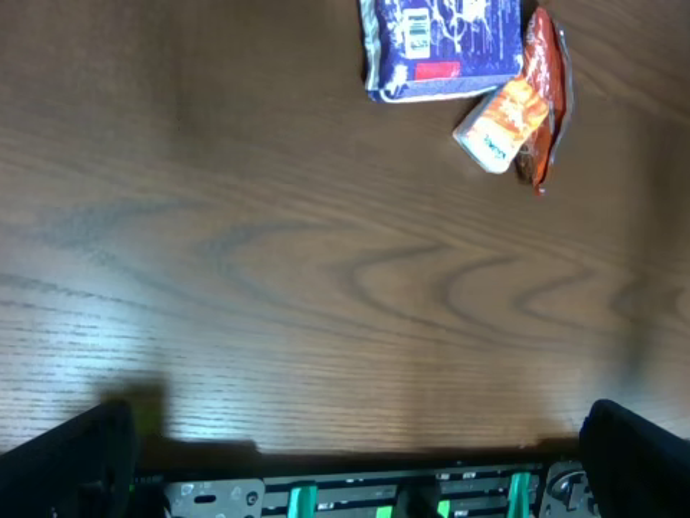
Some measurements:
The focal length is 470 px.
What distance along the pointing axis separates the jaws from the barcode @ <413, 20>? [cm] Answer in a sentence. -> Moving straight along its axis, the tool tip reaches the level of the barcode @ <413, 20> after 30.9 centimetres.
how much up/down does the arm need to go, in the gripper frame, to face the barcode @ <413, 20> straight on
[cm] Answer in a sentence. -> Measured in the wrist cam image, the barcode @ <413, 20>'s vertical distance from the end effector's aim line is 8.0 centimetres up.
In this picture, how far from the camera is the purple packet @ <444, 43>? [cm] Answer in a sentence. -> The range from the camera to the purple packet @ <444, 43> is 34.7 centimetres.
From the wrist cam's point of view, where is the purple packet @ <444, 43> relative to the gripper's aim, horizontally and vertically? [cm] Answer in a sentence. -> In its own frame, the gripper should go toward the purple packet @ <444, 43> by 6.6 centimetres to the right and 6.4 centimetres up.
What's the horizontal offset of the barcode @ <413, 20> from the tool tip in this view? [cm] Answer in a sentence. -> The lateral offset of the barcode @ <413, 20> from the gripper fingertips is 4.1 centimetres to the right.
